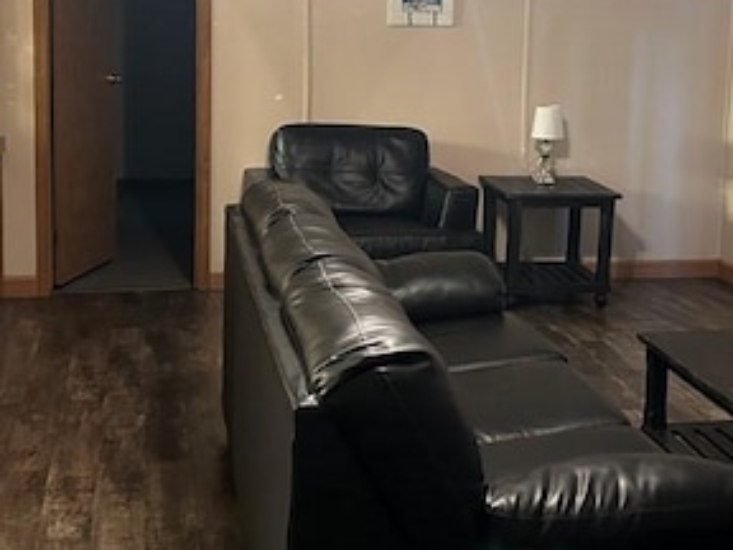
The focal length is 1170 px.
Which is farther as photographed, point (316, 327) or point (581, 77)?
point (581, 77)

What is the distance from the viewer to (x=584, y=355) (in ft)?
16.5

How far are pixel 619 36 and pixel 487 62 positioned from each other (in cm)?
75

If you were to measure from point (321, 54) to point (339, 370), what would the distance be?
4124mm

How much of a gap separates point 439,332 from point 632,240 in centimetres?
308

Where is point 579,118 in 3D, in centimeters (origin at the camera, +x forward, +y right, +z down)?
(624, 115, -85)

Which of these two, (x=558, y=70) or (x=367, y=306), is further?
(x=558, y=70)

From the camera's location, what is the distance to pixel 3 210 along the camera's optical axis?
5.75 metres

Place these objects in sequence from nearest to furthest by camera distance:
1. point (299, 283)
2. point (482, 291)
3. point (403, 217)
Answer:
point (299, 283) → point (482, 291) → point (403, 217)

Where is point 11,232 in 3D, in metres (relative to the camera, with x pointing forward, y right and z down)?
(5.79, -1.69, -0.21)

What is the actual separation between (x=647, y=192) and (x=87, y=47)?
3.08 metres

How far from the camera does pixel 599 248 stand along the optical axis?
5.90 meters

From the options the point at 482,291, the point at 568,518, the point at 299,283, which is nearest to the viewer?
the point at 568,518

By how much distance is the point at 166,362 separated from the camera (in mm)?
4870

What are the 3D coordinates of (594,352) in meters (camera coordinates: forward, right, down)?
(5.07, 0.99, 0.33)

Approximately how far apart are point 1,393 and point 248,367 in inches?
71.3

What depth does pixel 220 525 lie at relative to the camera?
3413 millimetres

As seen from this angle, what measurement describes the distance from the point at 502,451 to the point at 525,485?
0.61 m

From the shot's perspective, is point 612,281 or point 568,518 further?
point 612,281

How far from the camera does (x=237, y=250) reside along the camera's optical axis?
343 centimetres

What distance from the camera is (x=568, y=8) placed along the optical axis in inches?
240

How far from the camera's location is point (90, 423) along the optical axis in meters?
4.18

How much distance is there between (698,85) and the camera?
6.29m
